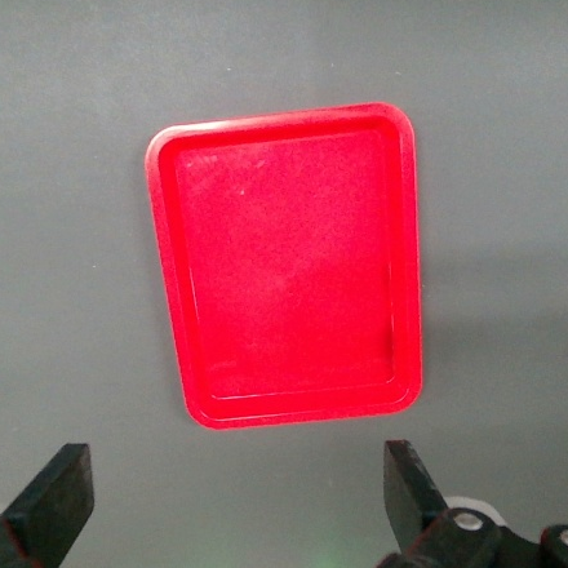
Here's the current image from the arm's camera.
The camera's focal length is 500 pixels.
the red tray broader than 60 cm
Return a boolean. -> False
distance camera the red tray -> 53.1 cm
